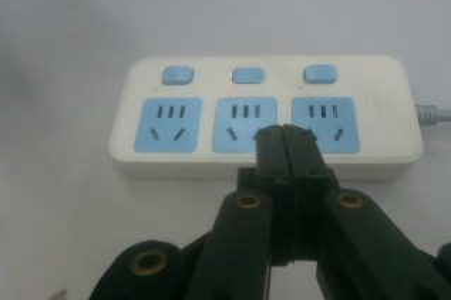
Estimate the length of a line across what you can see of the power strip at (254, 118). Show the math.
Actual span ~ 16.5 cm
Opposite edges: (115, 118), (416, 118)
Apparent span = 416 - 115 = 301 px
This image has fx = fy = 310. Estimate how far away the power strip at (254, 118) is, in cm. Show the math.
Distance from the camera = focal length * actual span / apparent span = 310 * 16.5 / 301 = 17.0 cm
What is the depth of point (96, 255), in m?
0.168
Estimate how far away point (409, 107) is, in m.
0.168
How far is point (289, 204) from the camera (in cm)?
7.9
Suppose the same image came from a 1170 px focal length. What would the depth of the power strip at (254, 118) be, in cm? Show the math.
Distance from the camera = focal length * actual span / apparent span = 1170 * 16.5 / 301 = 64.1 cm
